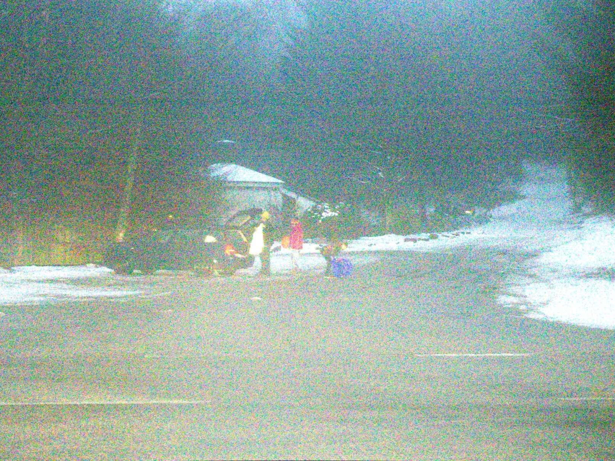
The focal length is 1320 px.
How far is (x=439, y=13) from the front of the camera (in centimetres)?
6931

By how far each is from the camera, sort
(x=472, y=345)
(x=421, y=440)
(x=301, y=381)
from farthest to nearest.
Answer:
(x=472, y=345) > (x=301, y=381) > (x=421, y=440)

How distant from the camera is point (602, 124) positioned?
1595 inches

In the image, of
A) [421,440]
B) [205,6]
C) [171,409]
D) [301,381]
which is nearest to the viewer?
[421,440]

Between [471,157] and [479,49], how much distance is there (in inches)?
218

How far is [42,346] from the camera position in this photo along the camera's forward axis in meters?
15.7

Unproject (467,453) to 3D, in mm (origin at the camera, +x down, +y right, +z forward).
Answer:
(1449, 1043, 8630)

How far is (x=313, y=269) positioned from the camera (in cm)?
3686

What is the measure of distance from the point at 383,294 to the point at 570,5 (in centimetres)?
1292

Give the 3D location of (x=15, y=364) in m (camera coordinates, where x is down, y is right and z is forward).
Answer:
(1.37, -2.99, 13.45)

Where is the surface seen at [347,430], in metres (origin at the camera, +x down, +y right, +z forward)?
(1.39, 0.28, 9.23)

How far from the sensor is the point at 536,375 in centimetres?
1307

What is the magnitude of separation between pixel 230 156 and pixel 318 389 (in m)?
34.5

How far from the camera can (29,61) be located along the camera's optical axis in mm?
37324

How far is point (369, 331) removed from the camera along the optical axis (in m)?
18.4

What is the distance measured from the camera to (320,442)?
354 inches

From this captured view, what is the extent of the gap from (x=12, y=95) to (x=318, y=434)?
29660mm

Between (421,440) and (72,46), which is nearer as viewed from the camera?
(421,440)

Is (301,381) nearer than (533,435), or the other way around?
(533,435)

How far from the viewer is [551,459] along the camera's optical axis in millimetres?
8343

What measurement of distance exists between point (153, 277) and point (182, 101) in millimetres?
7796

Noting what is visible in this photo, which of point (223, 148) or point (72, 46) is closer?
point (72, 46)

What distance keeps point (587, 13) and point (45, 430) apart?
3200 cm
